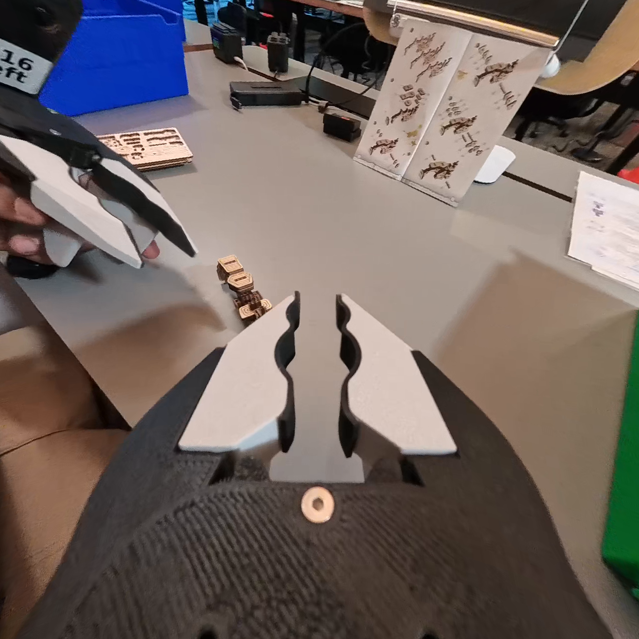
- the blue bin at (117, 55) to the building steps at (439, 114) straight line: 0.480 m
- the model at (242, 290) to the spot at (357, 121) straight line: 0.417 m
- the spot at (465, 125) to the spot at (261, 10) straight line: 2.413 m
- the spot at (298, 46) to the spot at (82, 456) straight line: 2.800 m
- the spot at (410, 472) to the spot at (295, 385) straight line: 0.147 m
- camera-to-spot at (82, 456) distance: 0.221 m
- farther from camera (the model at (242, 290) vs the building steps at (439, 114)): The building steps
